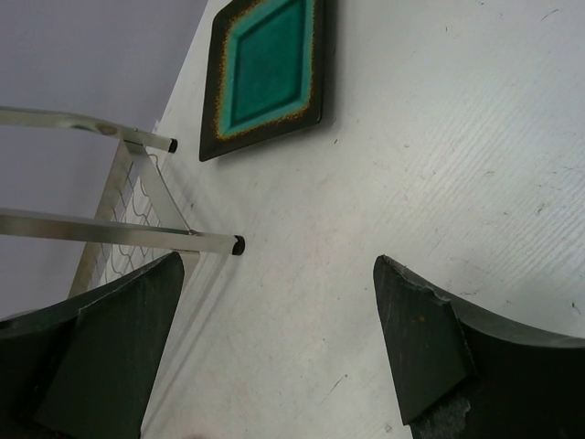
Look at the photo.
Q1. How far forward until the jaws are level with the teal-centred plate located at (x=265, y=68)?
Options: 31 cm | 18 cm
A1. 31 cm

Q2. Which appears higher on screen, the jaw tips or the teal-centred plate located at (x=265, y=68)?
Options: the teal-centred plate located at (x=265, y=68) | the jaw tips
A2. the teal-centred plate located at (x=265, y=68)

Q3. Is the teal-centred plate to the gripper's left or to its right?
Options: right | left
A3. left

